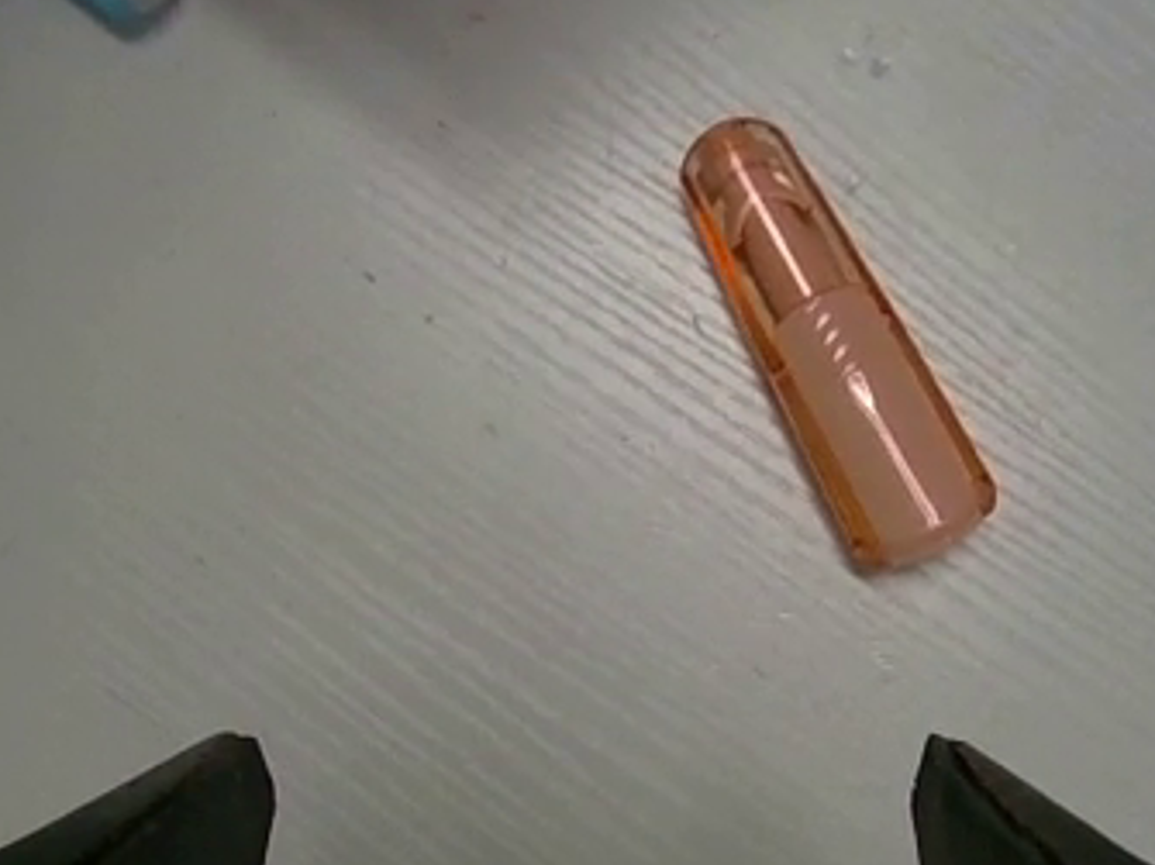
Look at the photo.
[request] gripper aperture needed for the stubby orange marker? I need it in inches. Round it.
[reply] 1
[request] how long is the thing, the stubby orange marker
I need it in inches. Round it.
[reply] 3
